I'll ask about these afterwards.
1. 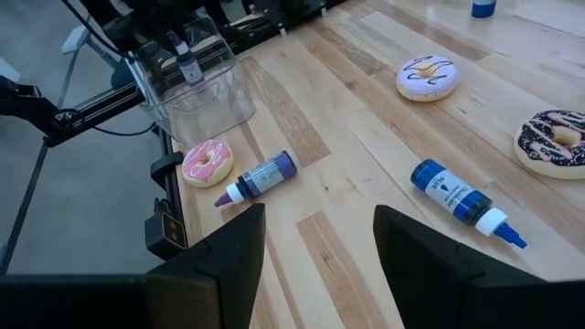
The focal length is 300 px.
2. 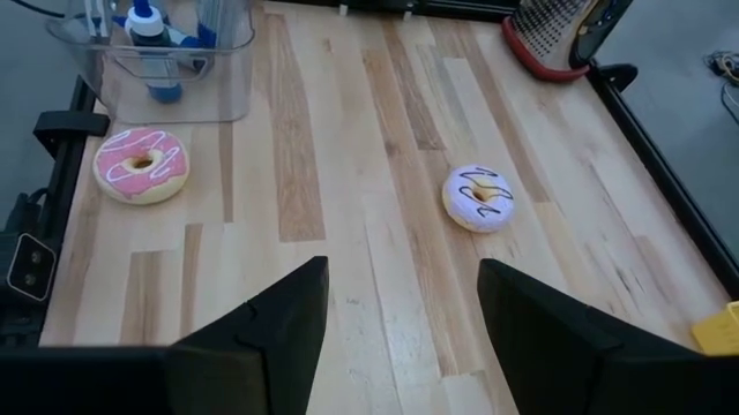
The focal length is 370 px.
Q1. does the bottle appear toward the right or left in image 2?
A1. left

